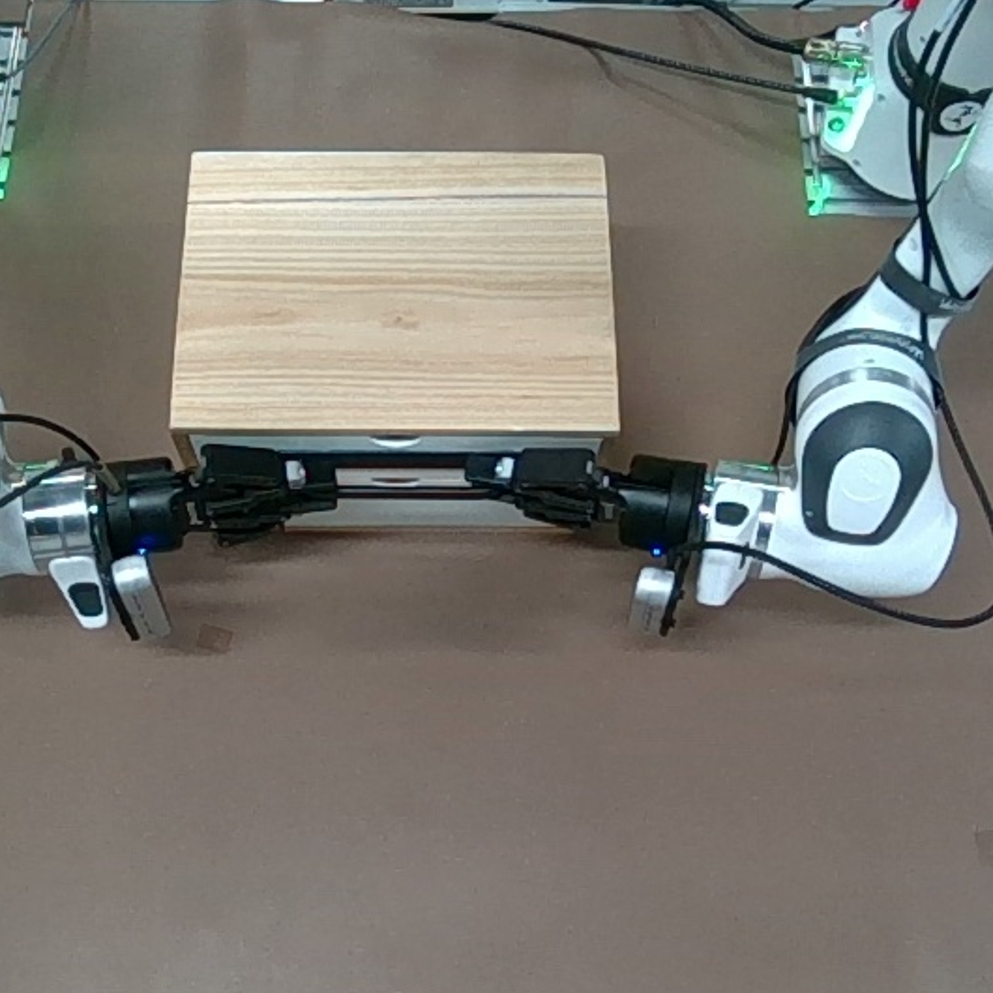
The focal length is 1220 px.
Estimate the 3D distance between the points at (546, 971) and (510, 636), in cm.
29.3
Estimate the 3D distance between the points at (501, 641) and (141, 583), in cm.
36.2
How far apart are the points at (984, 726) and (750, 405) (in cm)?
36.5
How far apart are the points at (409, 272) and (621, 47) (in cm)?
53.2
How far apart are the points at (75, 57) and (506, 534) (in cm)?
71.8
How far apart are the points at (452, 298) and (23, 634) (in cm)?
48.9
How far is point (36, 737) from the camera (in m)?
1.082
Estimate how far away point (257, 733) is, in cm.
108.2
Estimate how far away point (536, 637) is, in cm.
111.1
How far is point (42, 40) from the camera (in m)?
1.321
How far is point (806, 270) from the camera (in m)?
1.234
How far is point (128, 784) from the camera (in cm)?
106.7
